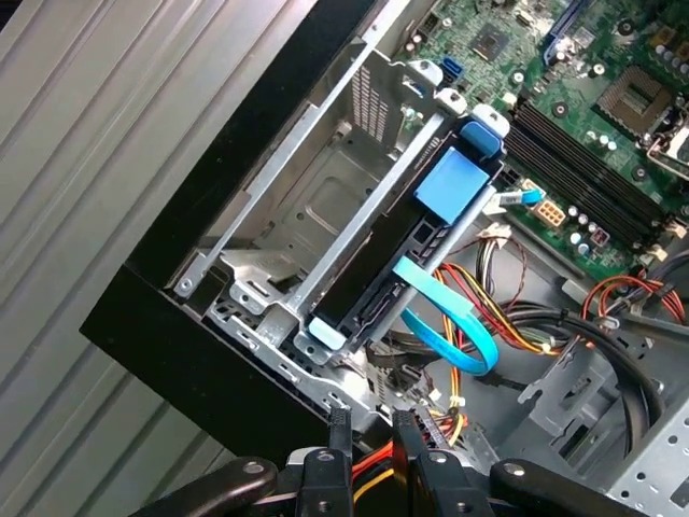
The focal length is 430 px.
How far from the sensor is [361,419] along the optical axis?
0.175 meters

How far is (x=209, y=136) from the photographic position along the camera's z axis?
0.342m

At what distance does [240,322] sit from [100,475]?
0.292 metres

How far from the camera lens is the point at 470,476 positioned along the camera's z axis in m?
0.111

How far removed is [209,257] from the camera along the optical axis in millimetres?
174

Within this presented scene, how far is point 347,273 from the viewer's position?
0.186 meters

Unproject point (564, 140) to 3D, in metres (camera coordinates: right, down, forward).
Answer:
(0.159, -0.089, 0.305)

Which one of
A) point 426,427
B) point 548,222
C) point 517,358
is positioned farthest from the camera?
point 517,358

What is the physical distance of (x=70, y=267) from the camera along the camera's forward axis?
35.2cm

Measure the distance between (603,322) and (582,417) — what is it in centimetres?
8.6

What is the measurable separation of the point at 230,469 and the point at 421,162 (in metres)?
0.140

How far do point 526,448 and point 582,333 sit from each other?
94 mm

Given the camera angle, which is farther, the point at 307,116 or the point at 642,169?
the point at 642,169

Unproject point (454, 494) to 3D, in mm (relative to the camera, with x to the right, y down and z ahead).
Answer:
(24, 51, 93)

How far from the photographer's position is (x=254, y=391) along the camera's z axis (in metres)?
0.170

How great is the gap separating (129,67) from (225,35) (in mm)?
82

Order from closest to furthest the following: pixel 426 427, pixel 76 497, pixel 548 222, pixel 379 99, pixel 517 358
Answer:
pixel 426 427 < pixel 379 99 < pixel 548 222 < pixel 517 358 < pixel 76 497

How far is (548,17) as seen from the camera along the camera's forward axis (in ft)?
1.006

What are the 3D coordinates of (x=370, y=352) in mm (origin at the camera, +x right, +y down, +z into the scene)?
(17, 59, 282)

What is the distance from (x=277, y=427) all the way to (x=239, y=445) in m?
0.017

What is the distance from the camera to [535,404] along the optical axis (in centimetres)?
28.0

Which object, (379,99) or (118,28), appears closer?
(379,99)

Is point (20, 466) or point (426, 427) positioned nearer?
point (426, 427)
